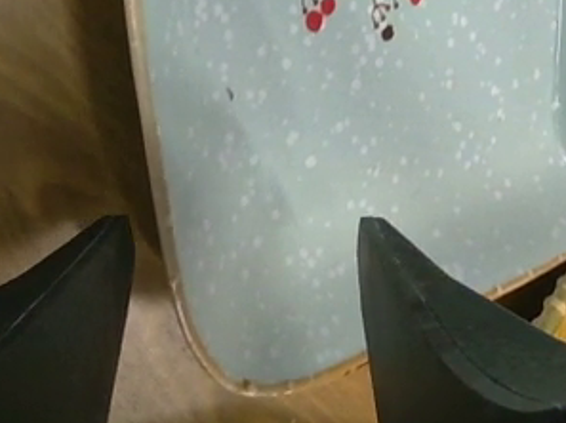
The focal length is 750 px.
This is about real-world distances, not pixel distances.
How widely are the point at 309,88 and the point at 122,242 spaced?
0.185 ft

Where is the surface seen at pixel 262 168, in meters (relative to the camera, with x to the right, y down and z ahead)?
(-0.005, -0.010, 0.169)

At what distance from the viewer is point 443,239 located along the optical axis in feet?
0.665

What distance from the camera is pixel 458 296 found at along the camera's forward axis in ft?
0.341

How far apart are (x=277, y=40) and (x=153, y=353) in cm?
7.9

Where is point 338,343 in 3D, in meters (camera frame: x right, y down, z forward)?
(0.014, 0.032, 0.187)

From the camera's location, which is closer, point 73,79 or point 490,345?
point 490,345

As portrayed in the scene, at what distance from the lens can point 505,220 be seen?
0.704ft

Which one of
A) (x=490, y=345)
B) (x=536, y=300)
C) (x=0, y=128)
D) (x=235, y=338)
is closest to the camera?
(x=490, y=345)

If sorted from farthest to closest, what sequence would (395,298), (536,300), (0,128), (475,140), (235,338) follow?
(536,300)
(475,140)
(235,338)
(0,128)
(395,298)

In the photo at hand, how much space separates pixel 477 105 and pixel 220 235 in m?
0.087

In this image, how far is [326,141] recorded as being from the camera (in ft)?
0.584

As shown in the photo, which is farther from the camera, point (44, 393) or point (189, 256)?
point (189, 256)

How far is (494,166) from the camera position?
0.213 meters

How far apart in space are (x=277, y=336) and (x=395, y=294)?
0.221 feet

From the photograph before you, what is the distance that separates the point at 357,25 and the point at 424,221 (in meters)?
0.057

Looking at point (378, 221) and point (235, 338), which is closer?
point (378, 221)

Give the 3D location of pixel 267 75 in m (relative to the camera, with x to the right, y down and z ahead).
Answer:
(-0.003, -0.030, 0.163)

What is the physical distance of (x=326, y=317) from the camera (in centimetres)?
18.4

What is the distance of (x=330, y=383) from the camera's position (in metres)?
0.218

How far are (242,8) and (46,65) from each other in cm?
4.2

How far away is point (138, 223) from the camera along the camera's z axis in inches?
6.63

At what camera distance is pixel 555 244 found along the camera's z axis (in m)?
0.222
